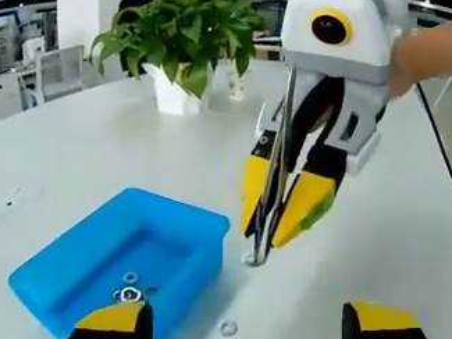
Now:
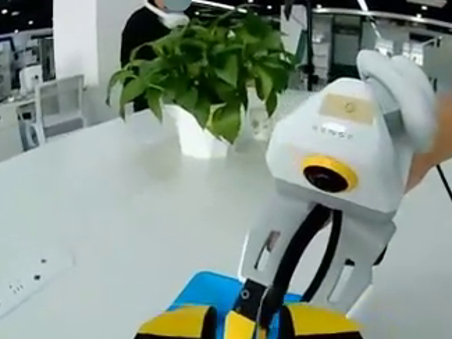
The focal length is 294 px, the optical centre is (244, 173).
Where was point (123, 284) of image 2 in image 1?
[77, 207]
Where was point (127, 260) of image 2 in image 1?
[86, 189]
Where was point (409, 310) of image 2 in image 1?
[336, 248]
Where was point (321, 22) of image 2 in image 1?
hidden
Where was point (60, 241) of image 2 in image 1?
[36, 177]
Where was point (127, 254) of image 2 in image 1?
[87, 186]
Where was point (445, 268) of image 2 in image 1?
[389, 217]
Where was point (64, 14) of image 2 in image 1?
out of view
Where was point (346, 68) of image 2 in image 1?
hidden
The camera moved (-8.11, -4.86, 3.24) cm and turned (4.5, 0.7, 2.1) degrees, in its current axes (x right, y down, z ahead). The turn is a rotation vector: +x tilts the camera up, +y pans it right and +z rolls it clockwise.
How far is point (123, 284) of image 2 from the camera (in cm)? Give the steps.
Same point in image 1: (77, 207)
Lens distortion: too large to triangulate
Depth by eye ≈ 30.1 cm
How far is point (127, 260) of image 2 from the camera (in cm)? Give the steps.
Same point in image 1: (86, 189)
Lens distortion: too large to triangulate
Depth by eye ≈ 33.9 cm
